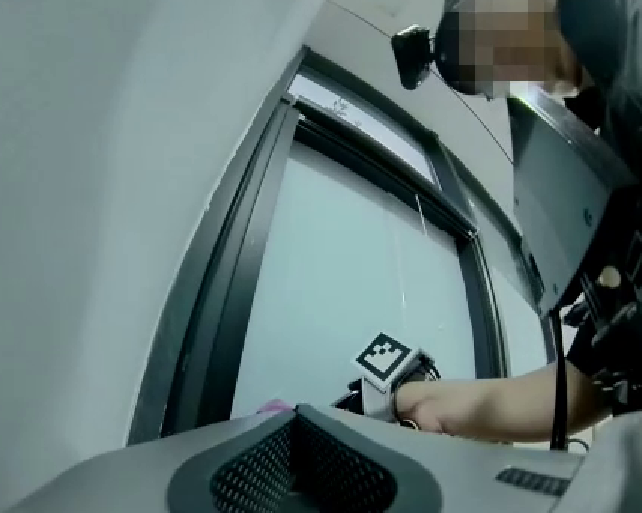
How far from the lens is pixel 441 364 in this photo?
0.553 metres

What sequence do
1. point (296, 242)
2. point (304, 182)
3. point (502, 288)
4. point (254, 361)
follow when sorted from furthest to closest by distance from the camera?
point (502, 288) → point (304, 182) → point (296, 242) → point (254, 361)

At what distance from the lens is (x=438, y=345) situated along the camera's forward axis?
0.581 m

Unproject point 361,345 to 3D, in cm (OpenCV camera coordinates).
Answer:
(8.6, 17.8, 43.7)

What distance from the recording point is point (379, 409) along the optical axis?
0.203 metres

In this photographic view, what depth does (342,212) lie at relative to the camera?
603 millimetres

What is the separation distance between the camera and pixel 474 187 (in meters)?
1.632

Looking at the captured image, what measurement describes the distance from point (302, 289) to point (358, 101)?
134.3cm

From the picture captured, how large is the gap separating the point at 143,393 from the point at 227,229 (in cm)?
22.7

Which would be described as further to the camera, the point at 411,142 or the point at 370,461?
the point at 411,142

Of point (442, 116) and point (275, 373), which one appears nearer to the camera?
point (275, 373)

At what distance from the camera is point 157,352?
17.2 cm

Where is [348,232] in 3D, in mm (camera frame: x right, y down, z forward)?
(68, -61, 578)

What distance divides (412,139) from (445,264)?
100.4 cm

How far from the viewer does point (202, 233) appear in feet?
0.860

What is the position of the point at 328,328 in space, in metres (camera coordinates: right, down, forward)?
(0.016, 0.135, 0.412)

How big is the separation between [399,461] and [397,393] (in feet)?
0.644

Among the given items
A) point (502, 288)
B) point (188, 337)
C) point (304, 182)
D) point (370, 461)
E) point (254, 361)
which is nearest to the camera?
point (370, 461)

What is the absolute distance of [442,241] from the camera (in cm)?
87.5

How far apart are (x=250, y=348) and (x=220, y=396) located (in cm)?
12.4

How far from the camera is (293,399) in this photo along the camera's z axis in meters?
0.309

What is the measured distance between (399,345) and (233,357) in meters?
0.195
